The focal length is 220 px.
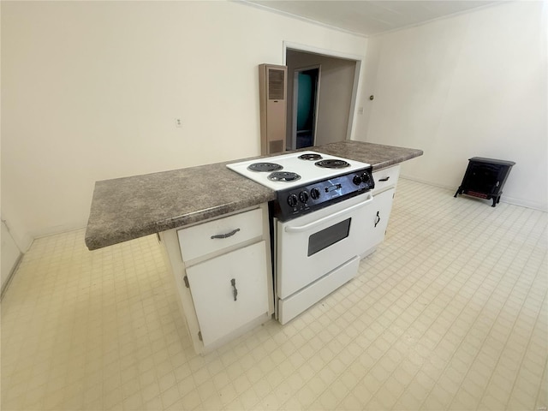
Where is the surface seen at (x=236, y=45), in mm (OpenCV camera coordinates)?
(-449, -1927, 2666)

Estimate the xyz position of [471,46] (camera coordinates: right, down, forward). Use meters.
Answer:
(2.54, -2.04, 2.84)

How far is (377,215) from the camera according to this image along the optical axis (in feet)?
5.50

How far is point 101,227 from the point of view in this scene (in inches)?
28.9

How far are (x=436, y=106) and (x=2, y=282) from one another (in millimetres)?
5175

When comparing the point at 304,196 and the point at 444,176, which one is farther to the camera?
the point at 444,176

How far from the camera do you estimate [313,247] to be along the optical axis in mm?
1271

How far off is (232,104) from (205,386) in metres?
2.84

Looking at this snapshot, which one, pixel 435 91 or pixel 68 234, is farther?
pixel 435 91

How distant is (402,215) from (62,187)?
3777 millimetres

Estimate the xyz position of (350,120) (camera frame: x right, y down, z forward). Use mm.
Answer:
(1531, -1702, 4414)

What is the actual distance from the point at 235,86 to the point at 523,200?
3.97m

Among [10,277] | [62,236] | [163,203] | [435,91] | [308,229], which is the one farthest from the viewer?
[435,91]

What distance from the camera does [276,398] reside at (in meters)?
1.04

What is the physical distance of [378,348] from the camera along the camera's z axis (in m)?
1.25

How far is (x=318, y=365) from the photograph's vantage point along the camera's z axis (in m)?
1.18

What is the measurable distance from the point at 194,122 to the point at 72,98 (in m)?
1.10

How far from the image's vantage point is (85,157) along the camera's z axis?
7.35 ft

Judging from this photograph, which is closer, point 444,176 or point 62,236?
point 62,236

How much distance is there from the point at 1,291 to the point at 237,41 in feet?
10.5

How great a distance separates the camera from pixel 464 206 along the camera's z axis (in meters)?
2.90

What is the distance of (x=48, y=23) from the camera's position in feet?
5.93

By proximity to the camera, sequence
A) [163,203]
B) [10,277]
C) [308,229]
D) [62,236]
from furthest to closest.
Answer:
[62,236]
[10,277]
[308,229]
[163,203]
